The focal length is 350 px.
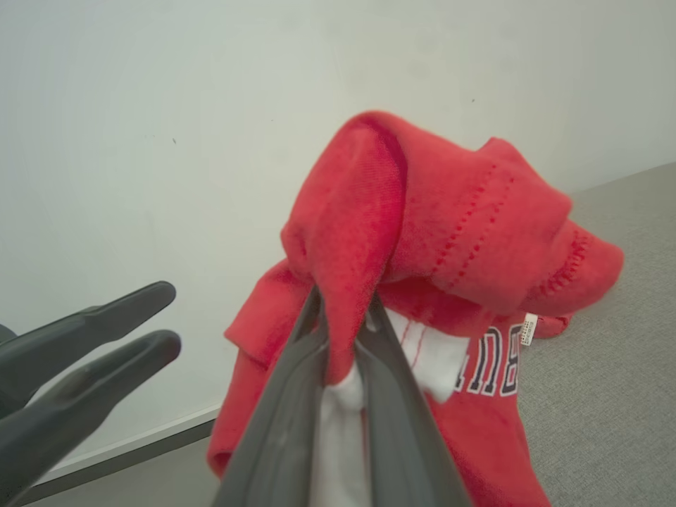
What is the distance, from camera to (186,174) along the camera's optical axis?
575 millimetres

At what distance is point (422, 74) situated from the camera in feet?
2.011

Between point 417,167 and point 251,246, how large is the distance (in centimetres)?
57.8

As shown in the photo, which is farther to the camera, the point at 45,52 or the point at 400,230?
the point at 45,52

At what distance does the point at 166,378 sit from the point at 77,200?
35.2cm

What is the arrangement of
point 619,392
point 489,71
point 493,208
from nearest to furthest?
point 493,208, point 619,392, point 489,71

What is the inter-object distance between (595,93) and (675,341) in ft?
2.157

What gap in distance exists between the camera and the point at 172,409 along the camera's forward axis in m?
0.693

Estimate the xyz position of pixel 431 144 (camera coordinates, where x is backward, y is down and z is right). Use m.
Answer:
(-0.085, -0.026, 0.023)

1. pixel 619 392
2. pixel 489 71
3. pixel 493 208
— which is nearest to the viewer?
pixel 493 208

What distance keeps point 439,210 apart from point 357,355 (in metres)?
0.039

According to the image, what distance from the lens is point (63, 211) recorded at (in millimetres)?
548

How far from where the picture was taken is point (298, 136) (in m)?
0.599

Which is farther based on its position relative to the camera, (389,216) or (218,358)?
(218,358)

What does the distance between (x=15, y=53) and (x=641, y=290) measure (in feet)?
2.594

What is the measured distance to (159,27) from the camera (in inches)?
20.19

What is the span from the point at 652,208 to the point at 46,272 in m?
0.869

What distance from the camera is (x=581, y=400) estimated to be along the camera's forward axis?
229mm

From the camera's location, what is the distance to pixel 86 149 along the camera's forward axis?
533 mm

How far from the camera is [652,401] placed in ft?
0.684

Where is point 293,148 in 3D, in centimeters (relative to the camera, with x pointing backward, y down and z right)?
(-60.3, -17.6, -7.3)

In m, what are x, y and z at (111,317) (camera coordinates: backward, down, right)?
(-0.140, 0.026, -0.090)

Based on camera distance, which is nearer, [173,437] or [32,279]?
[32,279]
